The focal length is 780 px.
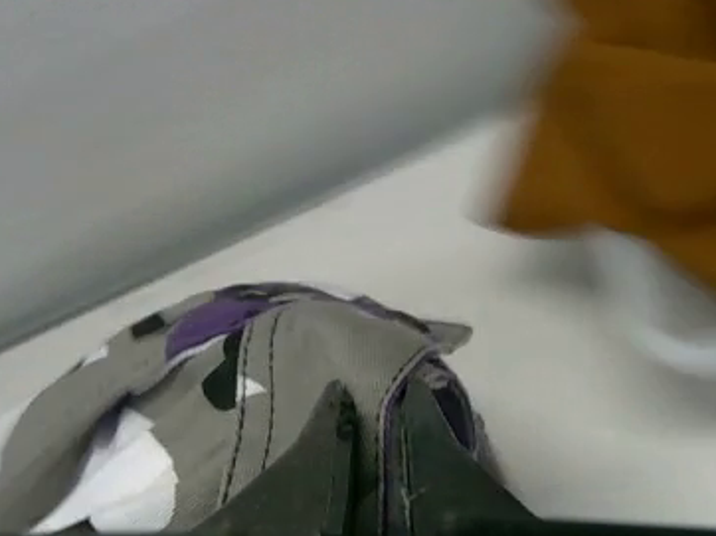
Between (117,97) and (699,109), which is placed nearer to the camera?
(699,109)

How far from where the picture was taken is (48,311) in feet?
2.875

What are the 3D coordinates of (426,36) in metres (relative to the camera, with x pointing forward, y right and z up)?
(0.598, 0.054, 0.182)

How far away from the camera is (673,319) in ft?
1.383

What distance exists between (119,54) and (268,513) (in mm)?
580

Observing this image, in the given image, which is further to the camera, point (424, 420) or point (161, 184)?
point (161, 184)

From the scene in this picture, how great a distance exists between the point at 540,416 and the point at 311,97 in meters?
0.324

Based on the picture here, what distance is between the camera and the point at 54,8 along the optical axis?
1.849 feet

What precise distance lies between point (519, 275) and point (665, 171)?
0.551ft

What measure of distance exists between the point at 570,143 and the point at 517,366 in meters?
0.162

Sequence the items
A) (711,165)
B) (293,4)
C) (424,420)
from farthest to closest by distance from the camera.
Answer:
(293,4) > (711,165) > (424,420)

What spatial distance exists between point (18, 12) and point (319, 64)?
23.0 centimetres

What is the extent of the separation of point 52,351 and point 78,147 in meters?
0.267

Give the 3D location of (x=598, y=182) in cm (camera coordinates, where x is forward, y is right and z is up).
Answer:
(42.5, 13.6, 4.8)

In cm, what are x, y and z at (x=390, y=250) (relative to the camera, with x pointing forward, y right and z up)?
(63.5, 2.8, 1.4)

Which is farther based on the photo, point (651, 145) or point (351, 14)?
point (351, 14)

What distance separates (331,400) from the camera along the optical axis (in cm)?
12.7

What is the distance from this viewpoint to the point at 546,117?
0.452 metres

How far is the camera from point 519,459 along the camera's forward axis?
482 millimetres

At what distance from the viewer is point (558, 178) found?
438mm

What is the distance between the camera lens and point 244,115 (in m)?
0.652

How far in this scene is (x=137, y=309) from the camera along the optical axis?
78.9 centimetres

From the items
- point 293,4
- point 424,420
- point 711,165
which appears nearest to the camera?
point 424,420
